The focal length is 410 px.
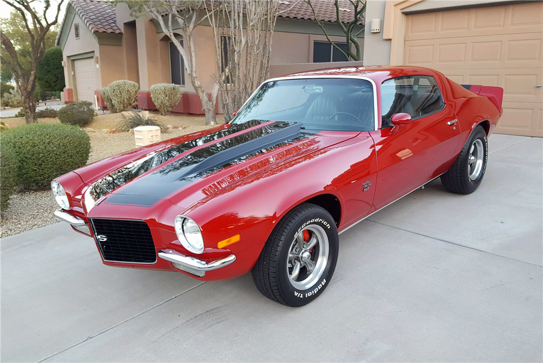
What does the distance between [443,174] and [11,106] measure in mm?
26651

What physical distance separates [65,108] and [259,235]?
37.9 ft

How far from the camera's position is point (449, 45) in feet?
29.1

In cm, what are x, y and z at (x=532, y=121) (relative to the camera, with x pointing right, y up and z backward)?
(518, 118, -818)

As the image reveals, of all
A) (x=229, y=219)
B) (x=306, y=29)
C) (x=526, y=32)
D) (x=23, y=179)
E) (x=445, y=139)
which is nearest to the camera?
(x=229, y=219)

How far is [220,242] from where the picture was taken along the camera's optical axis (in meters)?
2.37

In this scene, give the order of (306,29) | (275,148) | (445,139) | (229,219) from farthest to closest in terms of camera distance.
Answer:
(306,29)
(445,139)
(275,148)
(229,219)

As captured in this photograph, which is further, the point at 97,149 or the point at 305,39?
the point at 305,39

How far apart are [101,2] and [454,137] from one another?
2078 cm

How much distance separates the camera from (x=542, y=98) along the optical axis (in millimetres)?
7957

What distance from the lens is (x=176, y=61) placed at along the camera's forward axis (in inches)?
619

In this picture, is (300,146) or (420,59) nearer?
(300,146)

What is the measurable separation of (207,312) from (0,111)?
942 inches

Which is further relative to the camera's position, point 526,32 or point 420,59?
point 420,59

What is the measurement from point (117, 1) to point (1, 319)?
508 inches

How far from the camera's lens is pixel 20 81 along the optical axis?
11500 mm

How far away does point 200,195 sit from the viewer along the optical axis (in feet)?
8.41

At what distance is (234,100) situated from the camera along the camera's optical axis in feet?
31.1

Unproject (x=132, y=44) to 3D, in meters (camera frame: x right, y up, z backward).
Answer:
(-6.12, 6.02, -18.16)

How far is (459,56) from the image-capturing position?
28.7ft

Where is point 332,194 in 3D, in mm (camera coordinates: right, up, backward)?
(439, -90, -2967)

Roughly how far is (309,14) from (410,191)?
13551 millimetres

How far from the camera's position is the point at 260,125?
12.7 ft
